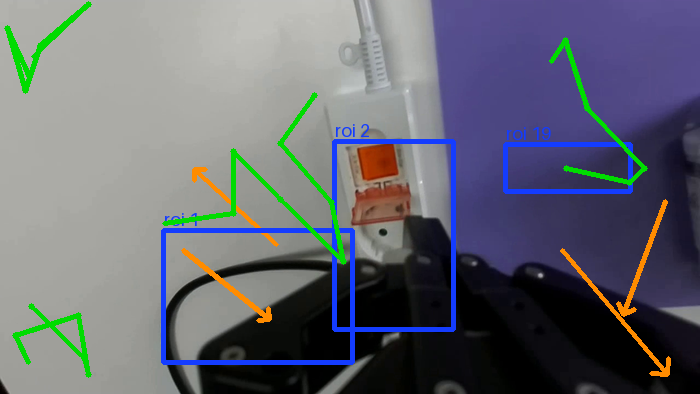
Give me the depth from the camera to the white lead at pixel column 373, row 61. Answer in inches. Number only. 9.2
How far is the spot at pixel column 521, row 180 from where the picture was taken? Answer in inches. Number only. 10.3
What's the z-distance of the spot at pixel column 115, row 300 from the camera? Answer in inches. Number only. 14.0
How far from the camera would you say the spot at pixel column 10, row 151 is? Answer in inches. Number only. 12.4
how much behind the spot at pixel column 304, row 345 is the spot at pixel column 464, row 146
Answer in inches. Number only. 6.5
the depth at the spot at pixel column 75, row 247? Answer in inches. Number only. 13.4
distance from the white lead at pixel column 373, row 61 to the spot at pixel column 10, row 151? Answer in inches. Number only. 11.6
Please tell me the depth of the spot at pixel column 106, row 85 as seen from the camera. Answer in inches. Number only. 11.1
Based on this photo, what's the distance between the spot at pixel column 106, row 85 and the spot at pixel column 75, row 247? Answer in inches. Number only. 5.8
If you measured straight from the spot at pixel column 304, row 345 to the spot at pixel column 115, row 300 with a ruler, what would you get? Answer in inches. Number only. 13.1
